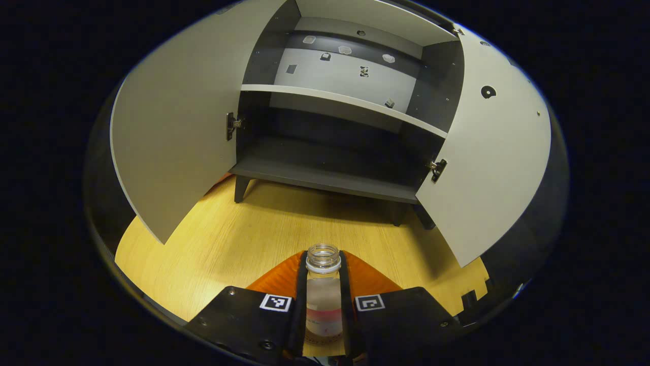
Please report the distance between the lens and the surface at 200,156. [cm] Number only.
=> 18.5
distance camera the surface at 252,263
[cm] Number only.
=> 25.9
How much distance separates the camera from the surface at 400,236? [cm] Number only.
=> 40.5
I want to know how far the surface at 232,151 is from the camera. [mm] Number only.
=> 280
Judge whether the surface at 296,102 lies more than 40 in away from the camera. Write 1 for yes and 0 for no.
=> 0
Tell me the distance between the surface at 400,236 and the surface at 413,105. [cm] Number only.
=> 48.5
